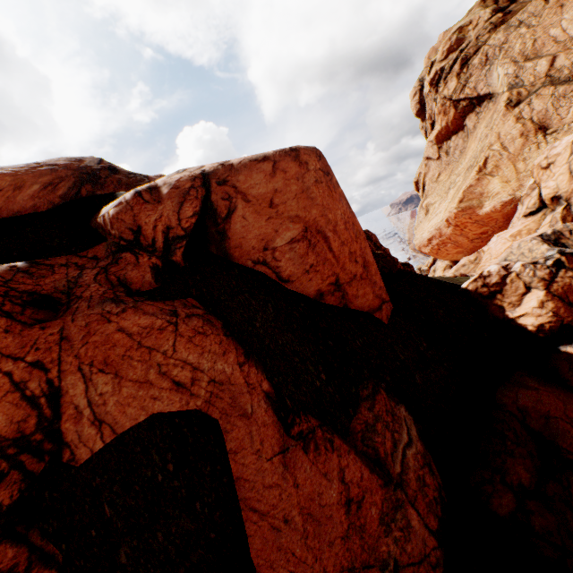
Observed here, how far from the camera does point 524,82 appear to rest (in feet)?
76.9

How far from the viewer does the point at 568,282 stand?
323 inches

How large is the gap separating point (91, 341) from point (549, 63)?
34.6 m

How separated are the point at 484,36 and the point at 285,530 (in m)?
40.5

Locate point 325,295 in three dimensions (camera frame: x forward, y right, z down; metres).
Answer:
(6.91, 0.94, 0.21)

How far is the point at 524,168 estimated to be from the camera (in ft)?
73.8

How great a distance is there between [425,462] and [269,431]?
10.1 feet

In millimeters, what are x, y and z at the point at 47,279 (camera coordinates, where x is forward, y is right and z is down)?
(5277, -4412, -124)

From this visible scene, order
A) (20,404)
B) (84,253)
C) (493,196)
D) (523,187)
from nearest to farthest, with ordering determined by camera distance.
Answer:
(20,404), (84,253), (523,187), (493,196)

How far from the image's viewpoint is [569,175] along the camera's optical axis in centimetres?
1609

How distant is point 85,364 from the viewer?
4.59 metres

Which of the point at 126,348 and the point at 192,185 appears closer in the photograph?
the point at 126,348

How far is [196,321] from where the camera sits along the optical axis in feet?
17.5

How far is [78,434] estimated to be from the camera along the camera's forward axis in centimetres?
425

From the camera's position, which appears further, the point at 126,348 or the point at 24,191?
the point at 24,191

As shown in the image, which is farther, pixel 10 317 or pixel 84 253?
pixel 84 253

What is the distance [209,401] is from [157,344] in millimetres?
1352

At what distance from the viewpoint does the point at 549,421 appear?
20.4 ft

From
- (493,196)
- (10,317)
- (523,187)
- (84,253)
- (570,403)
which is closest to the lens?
(10,317)

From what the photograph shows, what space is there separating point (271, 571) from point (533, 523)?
4685 millimetres

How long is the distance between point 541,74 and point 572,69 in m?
1.85

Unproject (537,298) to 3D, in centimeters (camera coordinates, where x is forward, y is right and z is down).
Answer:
(821, 720, 35)

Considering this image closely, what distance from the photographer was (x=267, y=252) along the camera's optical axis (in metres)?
6.67
